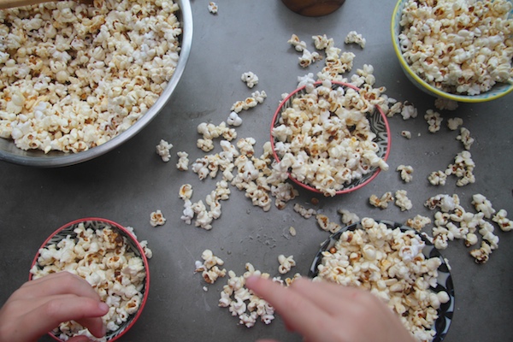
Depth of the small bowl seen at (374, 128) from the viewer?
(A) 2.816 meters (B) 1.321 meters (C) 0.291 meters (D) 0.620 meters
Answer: (D) 0.620 meters
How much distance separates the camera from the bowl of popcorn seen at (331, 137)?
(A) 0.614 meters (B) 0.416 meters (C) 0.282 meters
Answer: (A) 0.614 meters
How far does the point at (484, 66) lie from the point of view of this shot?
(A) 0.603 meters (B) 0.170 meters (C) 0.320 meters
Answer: (A) 0.603 meters
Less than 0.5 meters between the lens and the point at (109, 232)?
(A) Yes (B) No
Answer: (B) No
